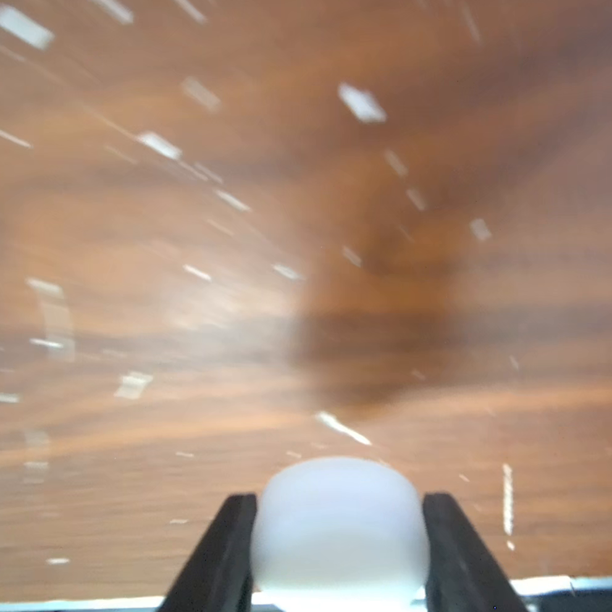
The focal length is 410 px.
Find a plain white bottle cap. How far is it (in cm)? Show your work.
Pixel: (339, 539)
Opposite edges: (252, 535), (426, 535)
Apparent size = 426 - 252 = 174 px
Physical size ≈ 3.5 cm
Distance from the camera = focal length × physical size / apparent size = 410 × 3.5 / 174 = 8.2 cm
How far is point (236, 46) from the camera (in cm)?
9.4
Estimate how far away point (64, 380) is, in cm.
13.4
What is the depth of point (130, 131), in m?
0.10
